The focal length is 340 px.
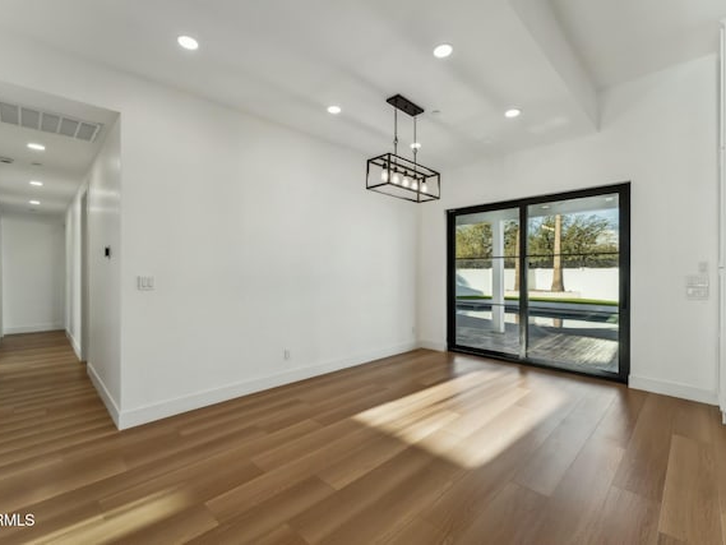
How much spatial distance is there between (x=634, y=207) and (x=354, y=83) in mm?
3528

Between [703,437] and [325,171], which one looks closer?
[703,437]

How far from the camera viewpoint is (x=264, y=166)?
3868 mm

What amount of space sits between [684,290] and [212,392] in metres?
5.11

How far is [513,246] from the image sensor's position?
5.20 metres

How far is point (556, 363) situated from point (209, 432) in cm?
444

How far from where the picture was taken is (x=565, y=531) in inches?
70.6

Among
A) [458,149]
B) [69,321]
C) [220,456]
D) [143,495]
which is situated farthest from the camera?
[69,321]

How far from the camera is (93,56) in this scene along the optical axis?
2682 mm

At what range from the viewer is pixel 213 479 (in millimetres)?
2171

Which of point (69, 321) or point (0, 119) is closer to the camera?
point (0, 119)

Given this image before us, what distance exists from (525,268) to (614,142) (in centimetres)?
185

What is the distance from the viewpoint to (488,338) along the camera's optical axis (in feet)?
19.2

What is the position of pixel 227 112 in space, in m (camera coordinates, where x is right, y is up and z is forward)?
(-1.44, 1.70, 3.54)

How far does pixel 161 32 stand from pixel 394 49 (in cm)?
177

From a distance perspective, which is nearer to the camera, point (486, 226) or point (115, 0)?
point (115, 0)

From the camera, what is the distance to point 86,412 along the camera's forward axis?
3.18 metres

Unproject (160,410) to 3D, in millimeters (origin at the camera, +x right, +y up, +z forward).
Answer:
(-1876, -1270, 3054)

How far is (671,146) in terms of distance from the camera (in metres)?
3.82

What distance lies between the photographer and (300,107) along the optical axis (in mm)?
3611

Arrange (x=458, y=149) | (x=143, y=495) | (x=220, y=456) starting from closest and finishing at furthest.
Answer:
(x=143, y=495), (x=220, y=456), (x=458, y=149)

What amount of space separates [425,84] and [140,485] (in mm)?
3889

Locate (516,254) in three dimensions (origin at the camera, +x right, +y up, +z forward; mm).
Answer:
(2285, 270, 5159)
